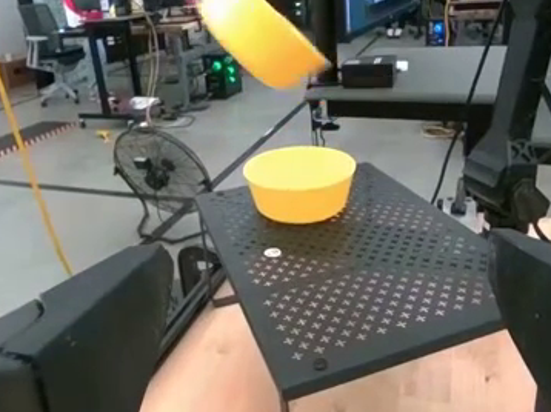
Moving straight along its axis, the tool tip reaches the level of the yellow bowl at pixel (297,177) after 0.357 metres.
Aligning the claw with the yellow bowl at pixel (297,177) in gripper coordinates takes 0.006 metres right and 0.125 metres down.
